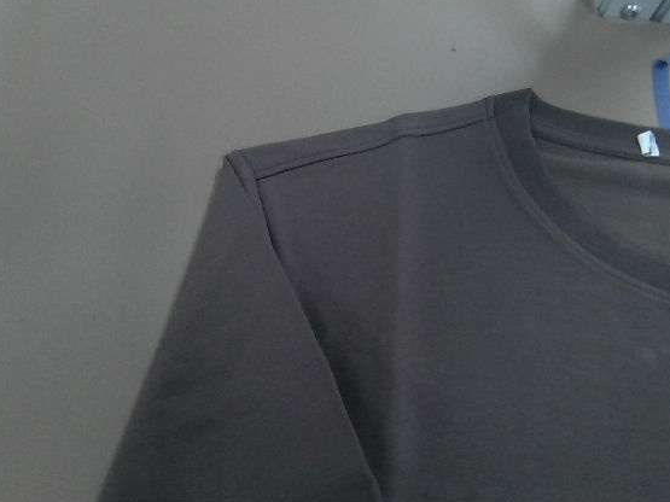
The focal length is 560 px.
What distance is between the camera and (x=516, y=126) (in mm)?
293

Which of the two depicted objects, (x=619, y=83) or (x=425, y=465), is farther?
(x=619, y=83)

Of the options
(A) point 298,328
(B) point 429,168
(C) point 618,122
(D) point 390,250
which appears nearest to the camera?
(A) point 298,328

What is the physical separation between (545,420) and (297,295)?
4.41 inches

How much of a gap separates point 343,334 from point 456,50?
0.181 m

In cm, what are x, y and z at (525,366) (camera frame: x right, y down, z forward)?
(7.9, 4.8, 23.3)

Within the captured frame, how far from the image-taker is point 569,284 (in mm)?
254

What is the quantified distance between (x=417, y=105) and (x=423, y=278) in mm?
101

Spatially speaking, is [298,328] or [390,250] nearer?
[298,328]

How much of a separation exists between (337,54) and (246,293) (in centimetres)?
14.9

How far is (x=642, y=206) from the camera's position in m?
0.276

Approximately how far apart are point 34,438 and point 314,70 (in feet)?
0.717

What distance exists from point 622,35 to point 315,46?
178mm

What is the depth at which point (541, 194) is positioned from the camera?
275mm

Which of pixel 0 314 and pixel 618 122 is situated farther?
pixel 618 122

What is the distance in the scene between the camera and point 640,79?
0.317m

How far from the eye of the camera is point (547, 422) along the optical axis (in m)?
0.223

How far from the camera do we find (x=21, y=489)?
0.648ft

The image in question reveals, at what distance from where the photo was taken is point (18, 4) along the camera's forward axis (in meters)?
0.309

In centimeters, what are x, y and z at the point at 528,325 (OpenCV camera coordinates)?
(8.3, 3.2, 24.2)

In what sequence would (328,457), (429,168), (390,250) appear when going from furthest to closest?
1. (429,168)
2. (390,250)
3. (328,457)

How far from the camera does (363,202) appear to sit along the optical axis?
26.5 cm

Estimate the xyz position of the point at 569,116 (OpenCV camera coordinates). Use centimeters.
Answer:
(12.3, -7.1, 30.0)
